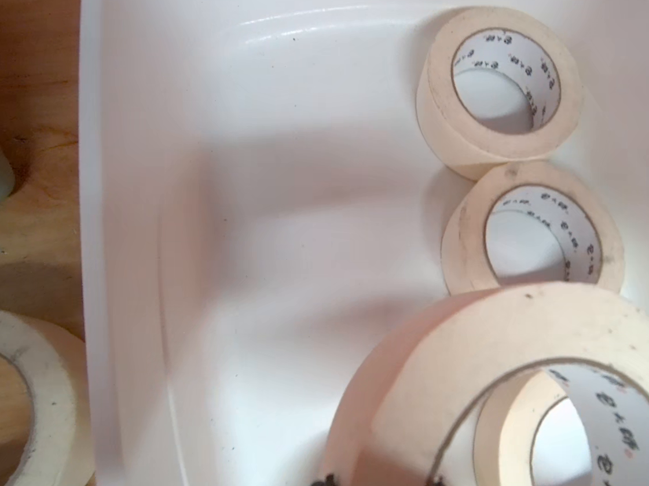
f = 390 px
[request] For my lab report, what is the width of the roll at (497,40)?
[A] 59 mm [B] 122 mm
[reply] [B]
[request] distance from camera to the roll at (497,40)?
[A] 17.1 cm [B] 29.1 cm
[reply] [B]
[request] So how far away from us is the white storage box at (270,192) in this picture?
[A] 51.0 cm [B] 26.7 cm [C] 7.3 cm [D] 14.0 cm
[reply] [B]
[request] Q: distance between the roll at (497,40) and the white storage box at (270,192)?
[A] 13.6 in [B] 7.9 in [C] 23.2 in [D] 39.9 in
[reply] [B]
